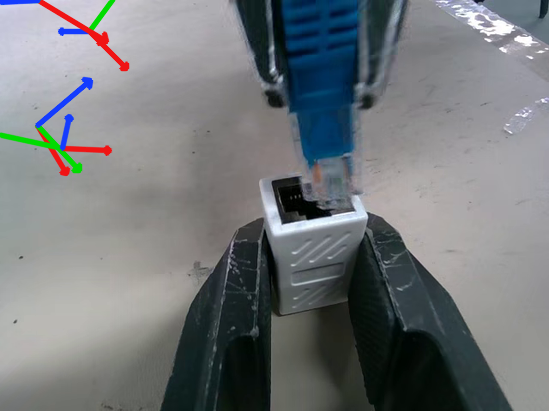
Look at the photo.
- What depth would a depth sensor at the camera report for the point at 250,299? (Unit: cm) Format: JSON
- {"estimate_cm": 6.3}
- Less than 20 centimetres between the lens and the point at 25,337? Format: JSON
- {"estimate": true}
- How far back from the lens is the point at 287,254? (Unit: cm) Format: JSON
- {"estimate_cm": 7.4}
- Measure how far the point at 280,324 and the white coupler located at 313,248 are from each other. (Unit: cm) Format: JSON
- {"estimate_cm": 2.7}
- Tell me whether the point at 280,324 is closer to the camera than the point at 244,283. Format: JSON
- {"estimate": false}
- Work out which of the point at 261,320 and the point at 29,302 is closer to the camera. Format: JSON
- {"estimate": "point at 261,320"}
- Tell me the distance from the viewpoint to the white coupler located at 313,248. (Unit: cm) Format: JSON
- {"estimate_cm": 7.4}
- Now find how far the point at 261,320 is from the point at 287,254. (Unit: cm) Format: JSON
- {"estimate_cm": 1.7}
